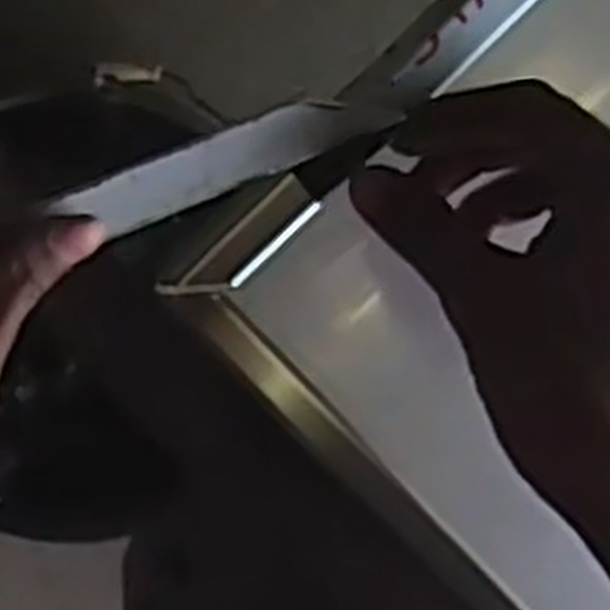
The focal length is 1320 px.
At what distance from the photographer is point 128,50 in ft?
4.091

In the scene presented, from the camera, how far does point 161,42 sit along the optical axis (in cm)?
124.8

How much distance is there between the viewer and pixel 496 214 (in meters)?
0.422

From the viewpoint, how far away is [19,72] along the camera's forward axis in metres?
1.252

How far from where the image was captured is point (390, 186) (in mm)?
396

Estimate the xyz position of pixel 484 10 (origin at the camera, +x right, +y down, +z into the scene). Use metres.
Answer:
(0.057, -0.092, 0.412)

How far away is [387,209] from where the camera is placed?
1.285 feet

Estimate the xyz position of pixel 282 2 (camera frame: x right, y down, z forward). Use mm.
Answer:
(-21, -285, 1228)

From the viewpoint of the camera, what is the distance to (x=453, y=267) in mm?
375

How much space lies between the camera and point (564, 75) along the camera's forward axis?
50.6 centimetres

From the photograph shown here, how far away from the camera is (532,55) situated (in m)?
0.506

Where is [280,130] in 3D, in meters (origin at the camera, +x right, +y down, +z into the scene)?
(-0.007, -0.050, 0.376)
